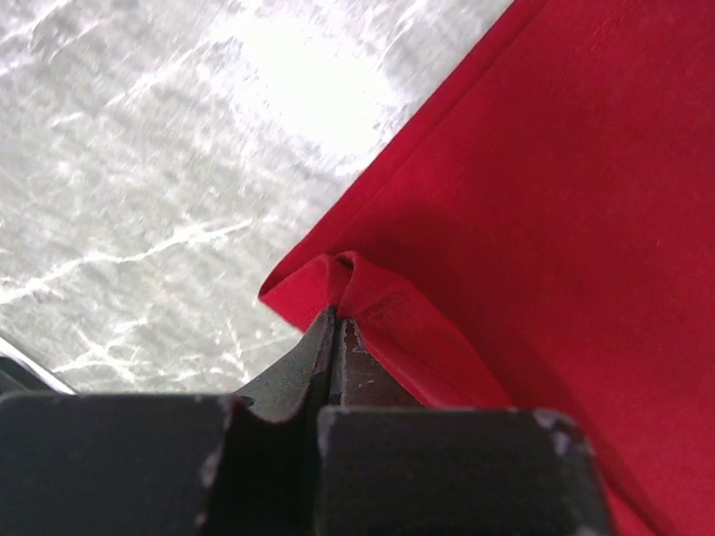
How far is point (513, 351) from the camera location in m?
0.198

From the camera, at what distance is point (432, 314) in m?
0.193

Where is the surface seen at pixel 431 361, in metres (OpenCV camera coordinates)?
(0.034, 0.040, 0.194)

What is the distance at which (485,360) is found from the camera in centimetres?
20.3

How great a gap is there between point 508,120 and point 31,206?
0.766 feet

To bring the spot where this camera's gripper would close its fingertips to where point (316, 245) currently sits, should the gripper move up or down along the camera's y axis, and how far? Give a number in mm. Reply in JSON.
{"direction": "up", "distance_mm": 29}

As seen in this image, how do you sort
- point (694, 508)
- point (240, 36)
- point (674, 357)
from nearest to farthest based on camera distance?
point (240, 36), point (674, 357), point (694, 508)

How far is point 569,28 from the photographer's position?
0.451ft

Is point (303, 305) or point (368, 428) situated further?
point (303, 305)

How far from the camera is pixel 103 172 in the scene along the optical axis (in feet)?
0.669

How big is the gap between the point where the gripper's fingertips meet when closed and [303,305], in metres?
0.060

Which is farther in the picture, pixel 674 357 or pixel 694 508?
pixel 694 508

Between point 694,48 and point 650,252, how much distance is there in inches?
2.76

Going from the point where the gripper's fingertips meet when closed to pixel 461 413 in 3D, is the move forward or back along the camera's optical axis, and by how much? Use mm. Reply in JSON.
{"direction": "back", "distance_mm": 116}

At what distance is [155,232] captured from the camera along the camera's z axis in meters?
0.215

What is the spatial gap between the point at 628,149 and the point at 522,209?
40 mm

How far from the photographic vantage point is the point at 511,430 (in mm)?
32

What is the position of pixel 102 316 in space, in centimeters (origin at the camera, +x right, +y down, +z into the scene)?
(-14.9, 2.7, 25.4)

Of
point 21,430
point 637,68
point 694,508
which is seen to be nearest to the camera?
point 21,430

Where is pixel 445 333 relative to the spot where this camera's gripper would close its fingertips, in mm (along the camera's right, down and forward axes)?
(46, 10, 47)

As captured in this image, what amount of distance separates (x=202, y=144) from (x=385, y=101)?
0.266 ft

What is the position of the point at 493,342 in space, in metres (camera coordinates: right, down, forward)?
(0.062, 0.032, 0.198)

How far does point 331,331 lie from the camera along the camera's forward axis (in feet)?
0.405

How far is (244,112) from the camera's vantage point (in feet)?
0.575

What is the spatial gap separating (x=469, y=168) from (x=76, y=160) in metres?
0.179

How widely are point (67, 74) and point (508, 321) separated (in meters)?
0.217
